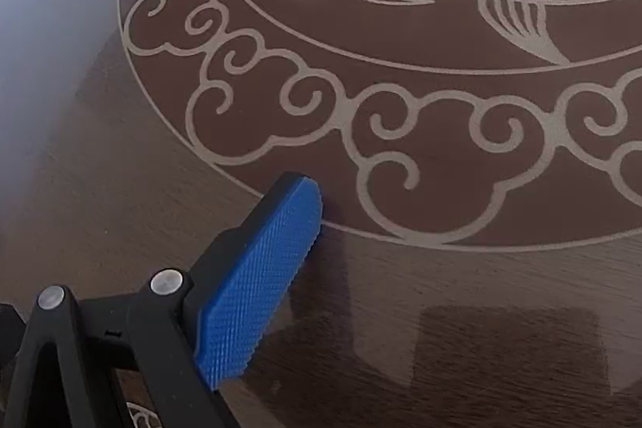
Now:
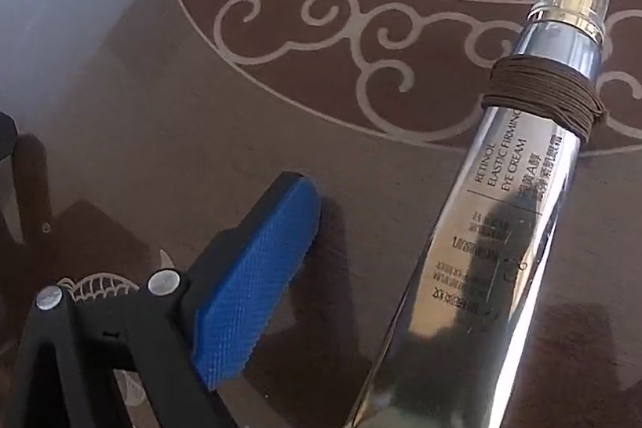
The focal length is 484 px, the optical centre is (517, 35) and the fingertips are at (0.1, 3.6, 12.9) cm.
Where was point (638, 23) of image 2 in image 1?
out of view
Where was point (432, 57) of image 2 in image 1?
[434, 145]
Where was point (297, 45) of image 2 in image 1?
[281, 141]
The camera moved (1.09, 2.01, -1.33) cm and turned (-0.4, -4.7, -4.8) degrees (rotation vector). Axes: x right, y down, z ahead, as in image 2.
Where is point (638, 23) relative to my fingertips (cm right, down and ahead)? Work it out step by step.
In image 1: out of view, so can't triangulate
Depth by eye: about 14.5 cm
Right of the camera = (x - centre x) * depth / focal length = (638 - 517) * 14.5 / 484 = 3.6 cm
Down from the camera = (y - centre y) * depth / focal length = (23 - 35) * 14.5 / 484 = -0.4 cm
From the fingertips = (right, down, depth) - fingertips = (3.6, -0.4, 14.5) - (0.1, 3.6, 12.9) = (3.5, -4.0, 1.6) cm
Between the fingers? no
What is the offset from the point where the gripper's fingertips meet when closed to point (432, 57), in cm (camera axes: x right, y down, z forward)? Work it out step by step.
In image 1: (434, 145)
Lens distortion: small
With the camera's turn undone = (434, 145) rotated by (0.4, 4.7, 4.8) degrees = (466, 135)
Parallax in y = 135 - 57 = 78 px
Pixels from centre = 135 - 35 = 100 px
Depth = (focal length * move down - pixels from centre * move ahead) / parallax = (484 * 2.01 - 100 * (-1.33)) / 78 = (972.84 - (-133)) / 78 = 1105.84 / 78 = 14.2 cm
Right of the camera = (x - centre x) * depth / focal length = (432 - 517) * 14.2 / 484 = -2.5 cm
Down from the camera = (y - centre y) * depth / focal length = (57 - 35) * 14.2 / 484 = 0.6 cm
From the fingertips = (right, down, depth) - fingertips = (-2.5, 0.6, 14.2) - (0.1, 3.6, 12.9) = (-2.6, -3.0, 1.3) cm
Between the fingers? no
